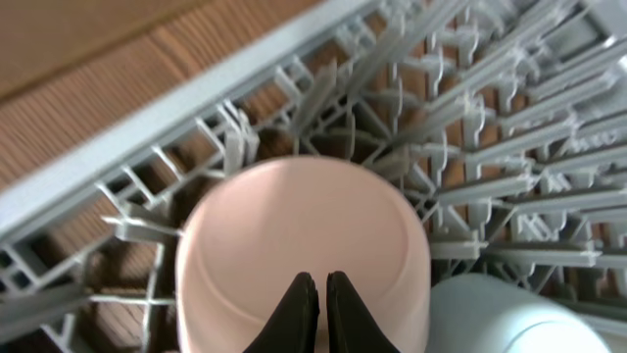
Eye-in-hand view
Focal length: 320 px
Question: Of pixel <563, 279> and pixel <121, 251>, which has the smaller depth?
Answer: Pixel <121, 251> is closer to the camera.

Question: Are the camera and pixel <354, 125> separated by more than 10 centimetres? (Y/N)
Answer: Y.

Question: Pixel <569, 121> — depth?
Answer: Its depth is about 18.7 centimetres.

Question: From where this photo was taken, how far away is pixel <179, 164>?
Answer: It's 20.9 centimetres away.

